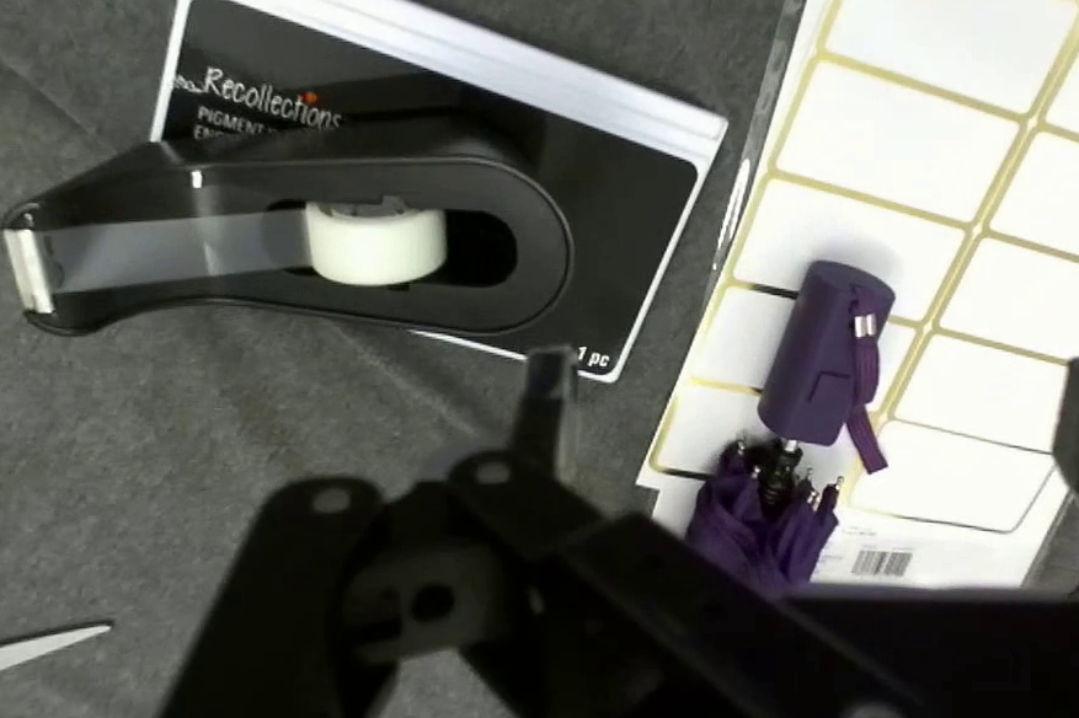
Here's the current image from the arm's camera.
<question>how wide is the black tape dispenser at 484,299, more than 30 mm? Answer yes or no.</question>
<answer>yes</answer>
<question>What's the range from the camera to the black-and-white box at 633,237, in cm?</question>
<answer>That's 37.3 cm.</answer>
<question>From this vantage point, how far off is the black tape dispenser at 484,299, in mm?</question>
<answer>304 mm, roughly.</answer>
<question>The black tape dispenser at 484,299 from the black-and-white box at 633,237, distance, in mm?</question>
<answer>Close to 88 mm.</answer>
